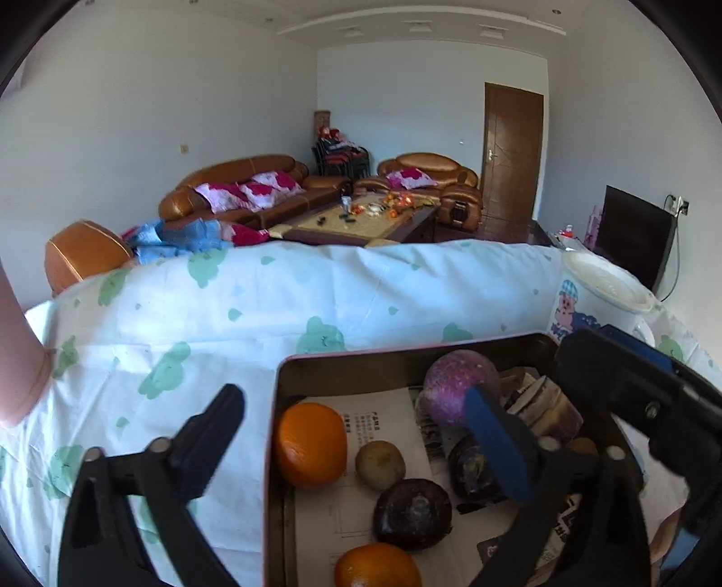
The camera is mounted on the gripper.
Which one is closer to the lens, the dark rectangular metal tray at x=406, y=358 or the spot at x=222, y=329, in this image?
the dark rectangular metal tray at x=406, y=358

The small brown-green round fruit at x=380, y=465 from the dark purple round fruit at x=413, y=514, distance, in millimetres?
32 millimeters

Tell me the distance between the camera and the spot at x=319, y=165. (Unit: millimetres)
3634 millimeters

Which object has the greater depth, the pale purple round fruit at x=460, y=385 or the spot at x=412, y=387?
the spot at x=412, y=387

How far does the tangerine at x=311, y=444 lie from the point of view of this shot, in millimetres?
112 millimeters

